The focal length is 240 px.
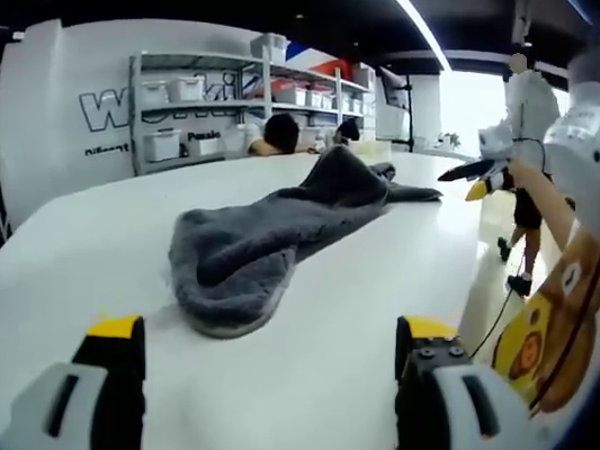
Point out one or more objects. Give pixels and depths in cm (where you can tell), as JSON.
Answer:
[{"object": "white table", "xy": [73, 245]}, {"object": "grey fleece towel", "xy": [270, 228], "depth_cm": 28.1}]

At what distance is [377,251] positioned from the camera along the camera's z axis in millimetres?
305

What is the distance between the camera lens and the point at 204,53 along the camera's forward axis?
184.5 centimetres

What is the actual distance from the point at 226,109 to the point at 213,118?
22.5cm

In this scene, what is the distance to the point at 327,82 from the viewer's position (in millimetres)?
3603

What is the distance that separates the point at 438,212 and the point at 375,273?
295mm

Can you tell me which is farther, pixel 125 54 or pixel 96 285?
pixel 125 54

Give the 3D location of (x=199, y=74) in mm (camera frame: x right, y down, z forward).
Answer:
(-1200, -1829, 2285)

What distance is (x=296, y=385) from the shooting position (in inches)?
5.18

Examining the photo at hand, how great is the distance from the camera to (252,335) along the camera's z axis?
174mm

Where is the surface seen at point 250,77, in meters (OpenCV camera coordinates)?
(-0.663, -2.054, 2.792)

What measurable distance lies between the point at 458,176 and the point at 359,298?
38.5 cm

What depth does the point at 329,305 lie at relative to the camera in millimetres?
210

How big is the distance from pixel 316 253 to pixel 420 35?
5113 mm

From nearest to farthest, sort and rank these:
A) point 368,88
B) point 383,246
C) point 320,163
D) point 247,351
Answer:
point 247,351
point 383,246
point 320,163
point 368,88

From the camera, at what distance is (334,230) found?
331 mm

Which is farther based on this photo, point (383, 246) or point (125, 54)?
point (125, 54)

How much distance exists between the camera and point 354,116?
14.389ft
